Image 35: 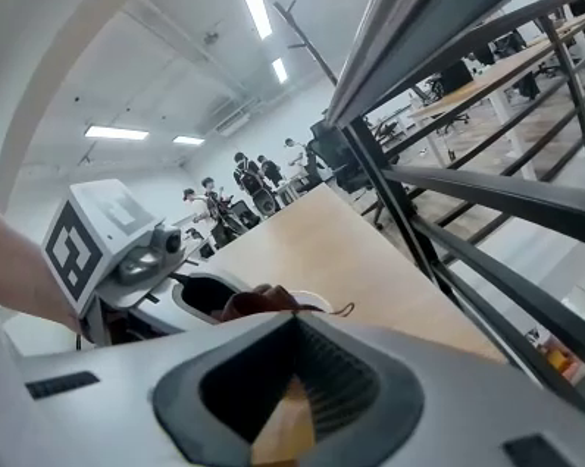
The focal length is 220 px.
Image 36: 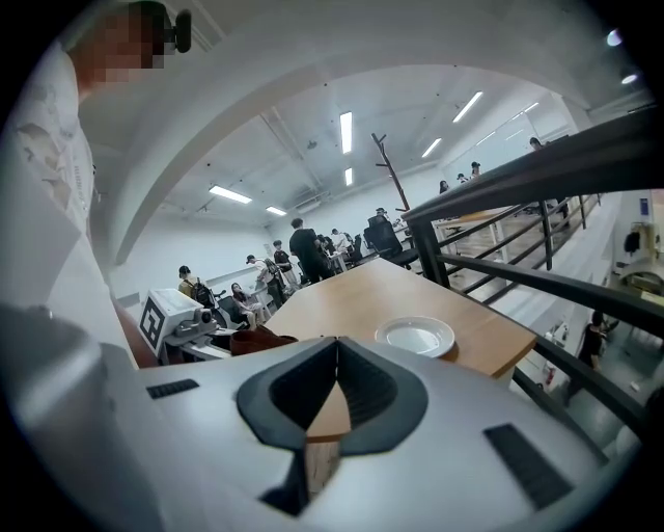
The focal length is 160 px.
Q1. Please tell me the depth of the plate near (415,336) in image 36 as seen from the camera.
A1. Roughly 29.1 centimeters from the viewpoint.

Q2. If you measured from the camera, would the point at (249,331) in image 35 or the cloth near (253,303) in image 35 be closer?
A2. The point at (249,331) in image 35, by the look of it.

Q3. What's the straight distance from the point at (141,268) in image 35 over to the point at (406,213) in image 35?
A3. It comes to 59.3 centimeters.

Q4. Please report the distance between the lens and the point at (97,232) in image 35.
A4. 11.6 centimeters, roughly.

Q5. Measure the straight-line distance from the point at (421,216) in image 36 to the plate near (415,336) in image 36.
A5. It comes to 48.4 centimeters.

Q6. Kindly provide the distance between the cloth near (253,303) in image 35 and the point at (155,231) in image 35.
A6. About 10.2 centimeters.

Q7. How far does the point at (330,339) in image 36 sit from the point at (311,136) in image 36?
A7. About 392.4 centimeters apart.

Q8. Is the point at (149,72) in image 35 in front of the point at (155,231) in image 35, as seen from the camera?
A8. No

